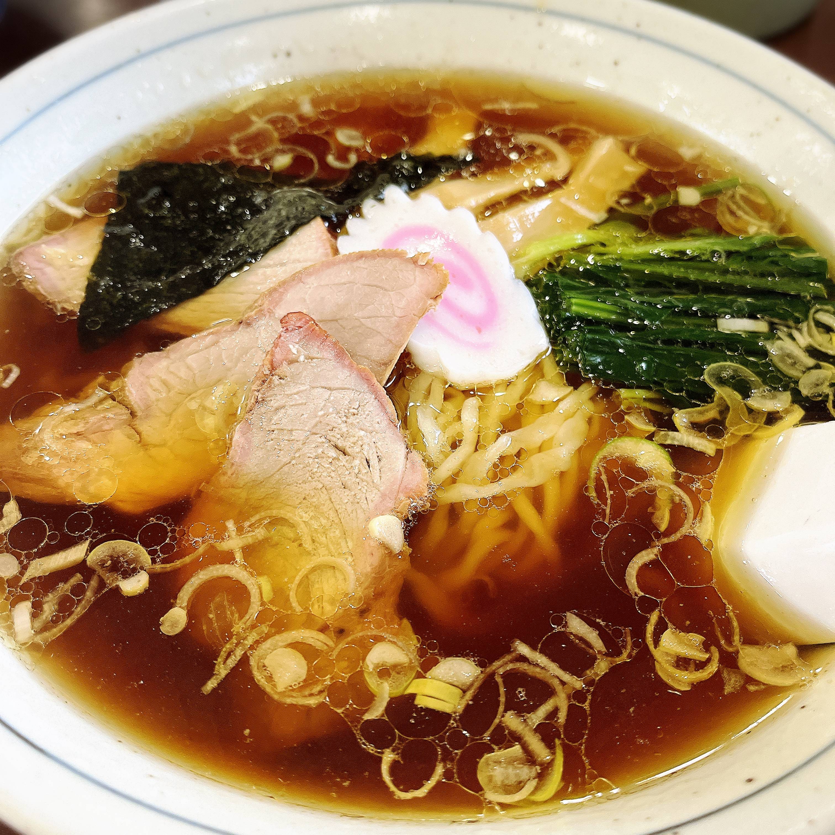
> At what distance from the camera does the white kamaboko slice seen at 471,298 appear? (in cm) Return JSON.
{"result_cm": 19.7}
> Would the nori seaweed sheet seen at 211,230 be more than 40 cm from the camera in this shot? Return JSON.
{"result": false}
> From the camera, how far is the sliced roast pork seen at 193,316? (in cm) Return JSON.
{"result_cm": 19.5}
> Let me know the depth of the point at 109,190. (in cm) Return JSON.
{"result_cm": 21.5}
